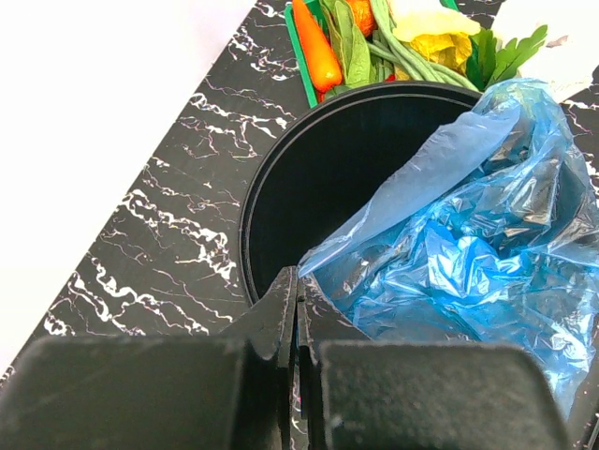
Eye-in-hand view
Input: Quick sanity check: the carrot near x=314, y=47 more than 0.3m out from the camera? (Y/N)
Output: Y
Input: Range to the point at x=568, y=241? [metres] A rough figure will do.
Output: 0.22m
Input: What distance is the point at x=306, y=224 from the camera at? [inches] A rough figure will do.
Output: 15in
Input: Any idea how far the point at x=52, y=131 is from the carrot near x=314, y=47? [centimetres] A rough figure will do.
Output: 38cm
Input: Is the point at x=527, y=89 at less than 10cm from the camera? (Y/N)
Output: N
